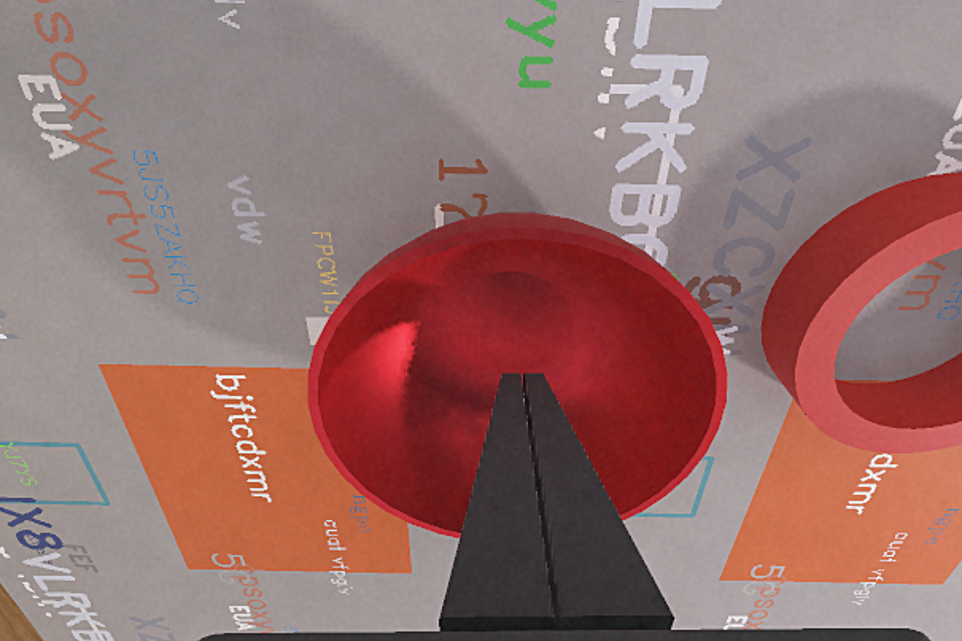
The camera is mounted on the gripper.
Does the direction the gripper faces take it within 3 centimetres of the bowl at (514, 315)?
Yes
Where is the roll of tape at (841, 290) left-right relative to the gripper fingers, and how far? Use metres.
Right: 0.097 metres
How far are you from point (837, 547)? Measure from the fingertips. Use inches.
8.3 inches
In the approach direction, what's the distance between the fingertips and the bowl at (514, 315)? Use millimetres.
20 millimetres
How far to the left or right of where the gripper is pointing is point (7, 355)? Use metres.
Left: 0.204 metres
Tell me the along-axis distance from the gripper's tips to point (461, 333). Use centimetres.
2.0 centimetres
